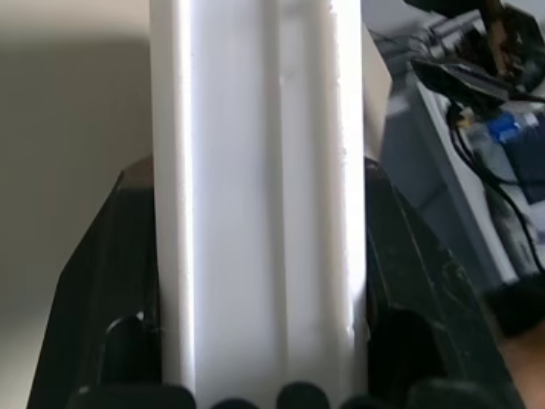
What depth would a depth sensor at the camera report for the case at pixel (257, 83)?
8 cm
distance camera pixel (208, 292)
8 cm
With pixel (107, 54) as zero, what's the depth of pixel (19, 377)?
-7 cm
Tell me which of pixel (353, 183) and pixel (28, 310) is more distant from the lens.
pixel (28, 310)
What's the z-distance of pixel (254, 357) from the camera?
8 cm
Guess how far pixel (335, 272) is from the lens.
8 cm
